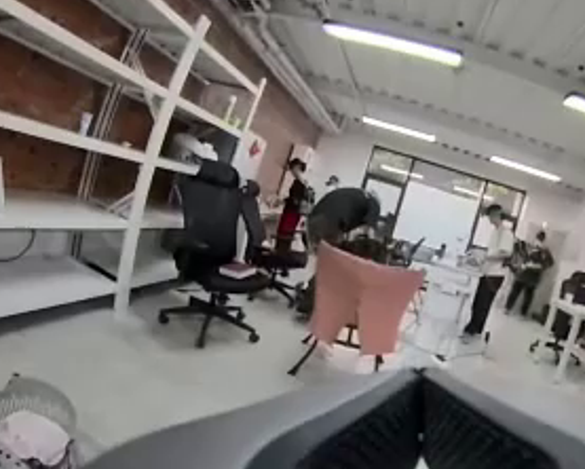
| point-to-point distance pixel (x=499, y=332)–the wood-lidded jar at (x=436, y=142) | No wood-lidded jar in this image. |
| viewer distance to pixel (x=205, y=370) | 176 centimetres. |
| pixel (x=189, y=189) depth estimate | 224 centimetres. |
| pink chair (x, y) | (x=357, y=301) |
